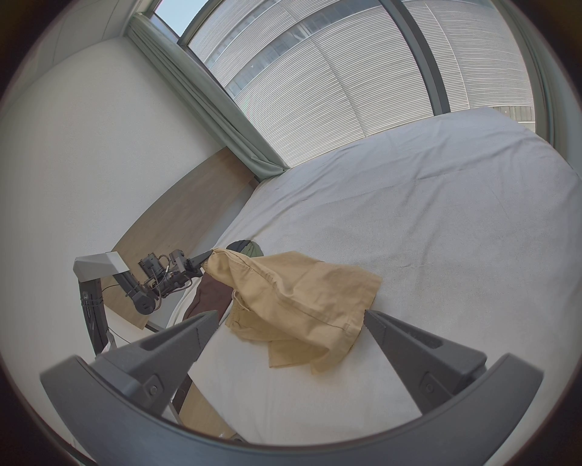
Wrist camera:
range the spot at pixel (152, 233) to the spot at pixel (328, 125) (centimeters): 140.5
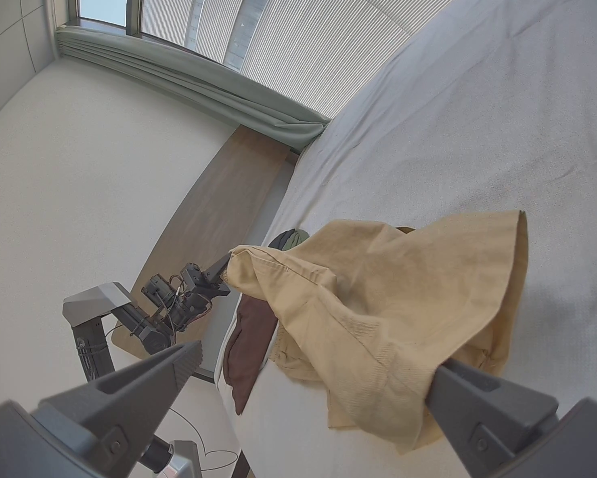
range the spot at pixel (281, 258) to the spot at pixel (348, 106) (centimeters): 97.8
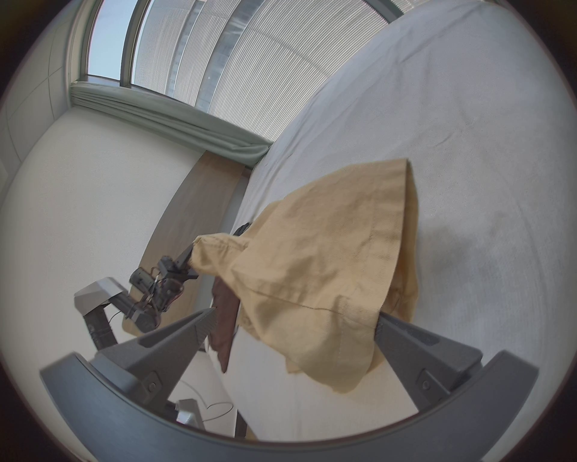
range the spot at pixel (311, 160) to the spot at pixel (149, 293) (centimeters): 53.7
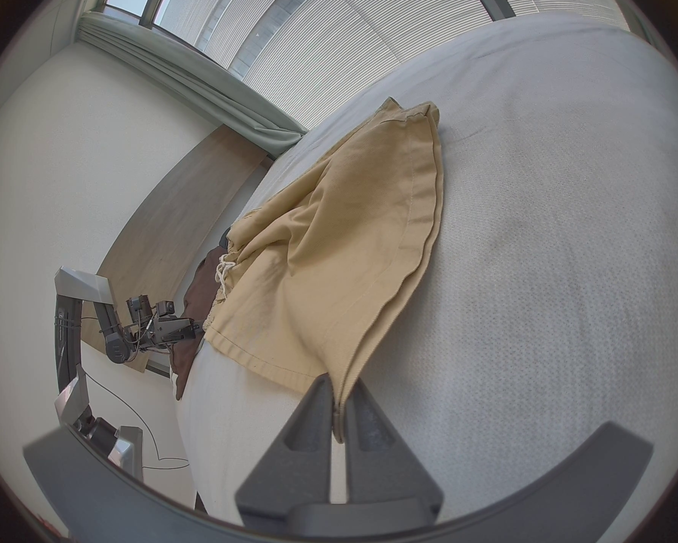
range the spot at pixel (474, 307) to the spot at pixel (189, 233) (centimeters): 114.4
